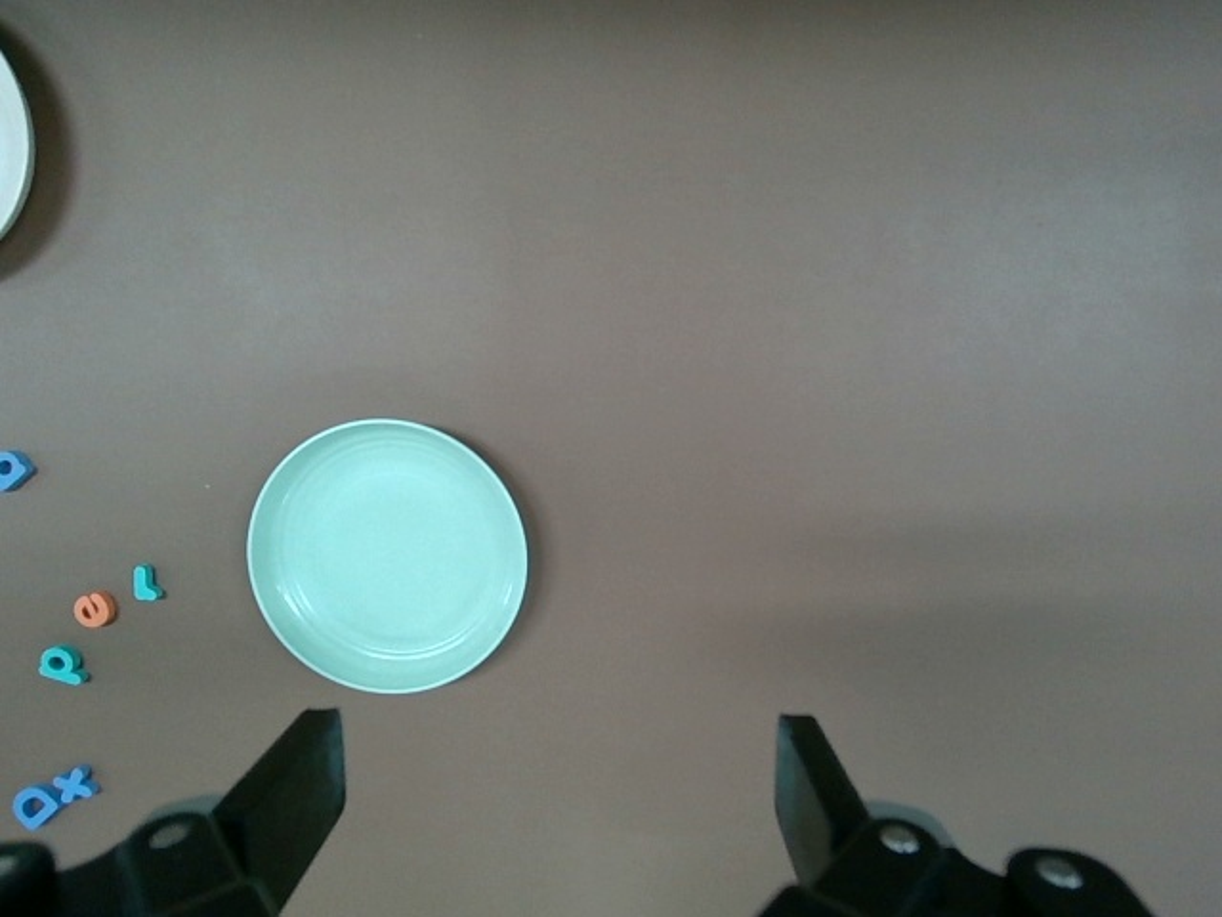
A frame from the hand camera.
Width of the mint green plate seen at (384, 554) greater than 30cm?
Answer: nope
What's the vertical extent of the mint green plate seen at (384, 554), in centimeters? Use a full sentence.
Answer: The mint green plate seen at (384, 554) stands 2.0cm high.
